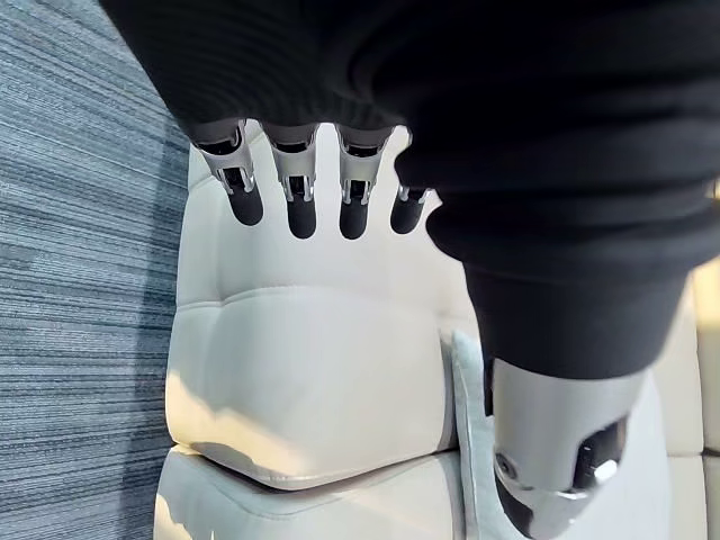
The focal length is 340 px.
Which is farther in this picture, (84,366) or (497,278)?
(84,366)

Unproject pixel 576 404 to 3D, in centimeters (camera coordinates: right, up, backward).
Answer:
(4.3, -2.6, -7.1)

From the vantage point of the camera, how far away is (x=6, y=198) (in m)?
0.48

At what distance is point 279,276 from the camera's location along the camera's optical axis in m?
0.37

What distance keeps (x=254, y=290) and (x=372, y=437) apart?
0.682 ft

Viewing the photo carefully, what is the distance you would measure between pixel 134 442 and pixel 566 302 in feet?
2.29

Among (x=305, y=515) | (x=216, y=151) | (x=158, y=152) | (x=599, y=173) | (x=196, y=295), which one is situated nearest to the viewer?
(x=599, y=173)

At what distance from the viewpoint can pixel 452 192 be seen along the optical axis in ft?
0.21

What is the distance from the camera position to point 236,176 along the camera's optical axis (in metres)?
0.14

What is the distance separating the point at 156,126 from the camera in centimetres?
63.3

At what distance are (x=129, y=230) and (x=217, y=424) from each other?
0.40 m

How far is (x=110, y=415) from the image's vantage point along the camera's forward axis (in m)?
0.54

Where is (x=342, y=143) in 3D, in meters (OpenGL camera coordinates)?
(-0.010, 0.050, -0.125)

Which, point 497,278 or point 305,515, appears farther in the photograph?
point 305,515

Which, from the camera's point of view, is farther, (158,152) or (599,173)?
(158,152)

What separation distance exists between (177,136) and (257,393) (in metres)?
0.56

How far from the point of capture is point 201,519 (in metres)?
0.39

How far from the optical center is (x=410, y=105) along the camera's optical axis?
0.06 metres

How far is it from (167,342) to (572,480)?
672 millimetres

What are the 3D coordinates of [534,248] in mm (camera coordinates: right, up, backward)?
(28, 5, -57)

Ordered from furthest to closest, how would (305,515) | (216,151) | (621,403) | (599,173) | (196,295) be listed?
(196,295), (305,515), (216,151), (621,403), (599,173)

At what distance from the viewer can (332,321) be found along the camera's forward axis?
1.176ft

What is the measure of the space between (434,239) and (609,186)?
3.1cm
